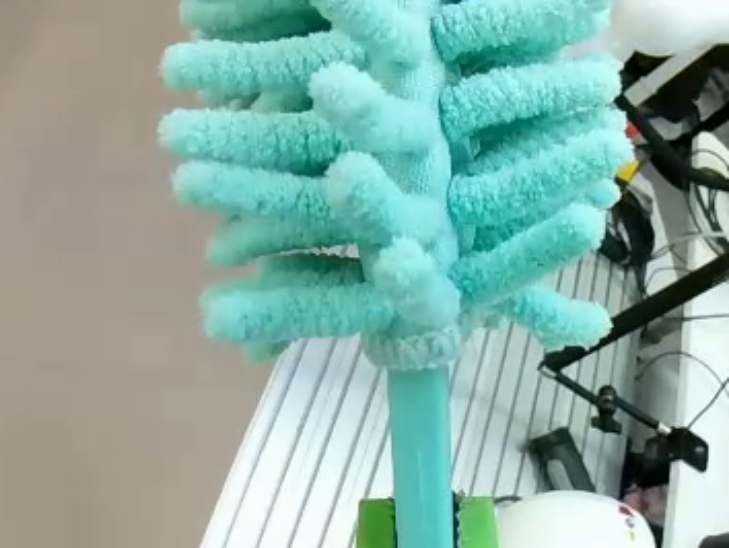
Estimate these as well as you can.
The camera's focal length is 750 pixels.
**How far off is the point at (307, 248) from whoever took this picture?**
0.100m

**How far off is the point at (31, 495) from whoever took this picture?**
0.458m

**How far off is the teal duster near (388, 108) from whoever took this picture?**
0.089m

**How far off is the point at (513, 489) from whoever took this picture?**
0.824m

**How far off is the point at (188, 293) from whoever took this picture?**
0.585m

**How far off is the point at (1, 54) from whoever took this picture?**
0.593m

